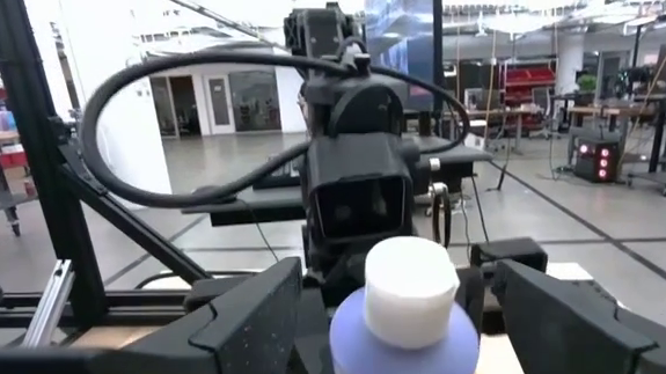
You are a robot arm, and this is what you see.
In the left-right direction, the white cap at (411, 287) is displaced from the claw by 0.1 inches to the right.
